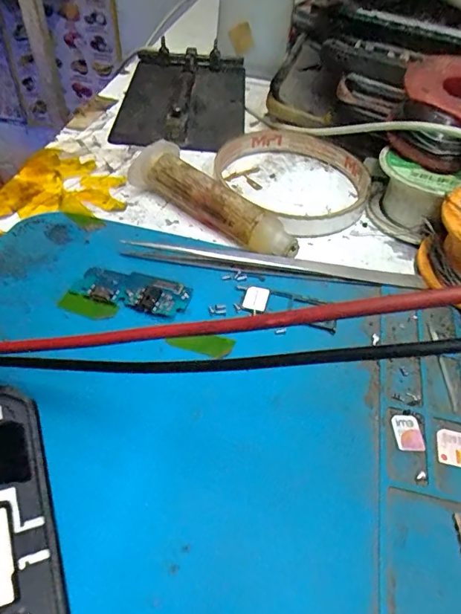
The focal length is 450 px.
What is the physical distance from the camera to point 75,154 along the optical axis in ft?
0.836

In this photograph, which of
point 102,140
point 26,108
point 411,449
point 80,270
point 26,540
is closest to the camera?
point 26,540

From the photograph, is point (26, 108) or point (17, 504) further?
point (26, 108)

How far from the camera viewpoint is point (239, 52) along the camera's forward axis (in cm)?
34.2

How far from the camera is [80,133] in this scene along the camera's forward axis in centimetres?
27.2

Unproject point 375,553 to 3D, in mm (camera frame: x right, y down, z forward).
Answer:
(40, 68, 124)

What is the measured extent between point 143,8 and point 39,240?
112.7 cm

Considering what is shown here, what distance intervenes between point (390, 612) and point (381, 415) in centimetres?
5.7

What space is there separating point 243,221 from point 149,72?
7.82 inches

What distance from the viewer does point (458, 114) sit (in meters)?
0.195

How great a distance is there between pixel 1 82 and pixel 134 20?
0.563m

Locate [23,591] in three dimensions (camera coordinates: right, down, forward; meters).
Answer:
(-0.046, 0.064, 0.101)

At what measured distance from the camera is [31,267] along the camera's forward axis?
0.620 ft

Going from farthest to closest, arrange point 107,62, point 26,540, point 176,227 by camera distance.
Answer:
point 107,62
point 176,227
point 26,540

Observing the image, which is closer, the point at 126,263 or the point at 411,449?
the point at 411,449

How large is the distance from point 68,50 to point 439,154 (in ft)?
4.615

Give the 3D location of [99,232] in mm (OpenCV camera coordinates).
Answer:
(-60, -34, 206)

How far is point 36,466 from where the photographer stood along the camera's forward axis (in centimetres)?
10.9

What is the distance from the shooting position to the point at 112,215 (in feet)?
0.719

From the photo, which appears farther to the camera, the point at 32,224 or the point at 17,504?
the point at 32,224

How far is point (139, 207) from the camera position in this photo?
22.5 centimetres

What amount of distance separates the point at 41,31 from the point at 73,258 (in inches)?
36.59

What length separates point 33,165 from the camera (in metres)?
0.242
